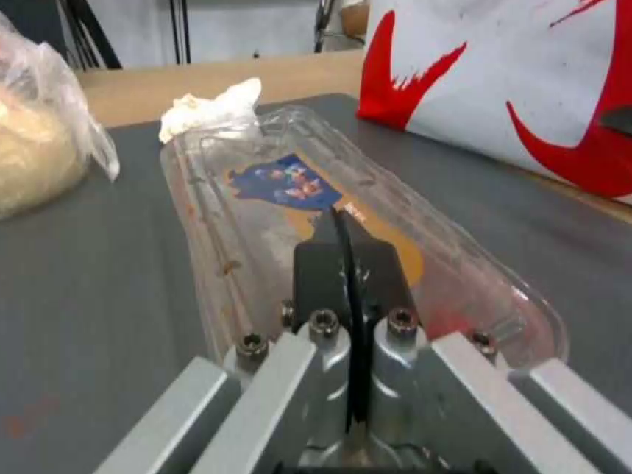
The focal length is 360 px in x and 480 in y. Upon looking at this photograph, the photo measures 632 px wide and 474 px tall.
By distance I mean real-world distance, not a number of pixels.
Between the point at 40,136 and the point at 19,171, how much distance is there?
20mm

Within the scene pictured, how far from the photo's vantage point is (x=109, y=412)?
120 mm

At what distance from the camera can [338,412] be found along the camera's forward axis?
0.097 m

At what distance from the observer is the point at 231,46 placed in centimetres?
276.2

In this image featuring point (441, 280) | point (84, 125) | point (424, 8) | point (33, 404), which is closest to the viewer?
point (33, 404)

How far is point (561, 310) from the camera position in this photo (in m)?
0.169

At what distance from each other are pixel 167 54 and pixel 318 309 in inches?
110.52

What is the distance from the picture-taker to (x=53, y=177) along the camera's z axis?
0.717 ft

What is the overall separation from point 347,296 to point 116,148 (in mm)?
263

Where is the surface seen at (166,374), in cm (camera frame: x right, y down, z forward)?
(-5.6, 3.9, 13.3)

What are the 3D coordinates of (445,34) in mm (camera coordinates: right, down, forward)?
(107, -126, 295)

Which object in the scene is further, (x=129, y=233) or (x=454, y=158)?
(x=454, y=158)

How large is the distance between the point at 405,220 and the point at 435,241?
25 millimetres

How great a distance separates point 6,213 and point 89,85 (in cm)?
32.6

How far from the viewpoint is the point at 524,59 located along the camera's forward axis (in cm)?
26.1

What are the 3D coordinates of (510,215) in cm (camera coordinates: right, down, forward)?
(13.0, -1.1, 24.1)

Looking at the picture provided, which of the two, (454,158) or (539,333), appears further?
(454,158)

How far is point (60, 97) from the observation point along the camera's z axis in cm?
22.1

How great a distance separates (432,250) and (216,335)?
0.414 ft

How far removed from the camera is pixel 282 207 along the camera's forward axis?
9.16 inches

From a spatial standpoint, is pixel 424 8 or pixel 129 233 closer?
pixel 129 233

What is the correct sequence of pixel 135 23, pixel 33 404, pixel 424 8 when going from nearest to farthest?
pixel 33 404 → pixel 424 8 → pixel 135 23

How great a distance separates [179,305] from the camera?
0.161 metres
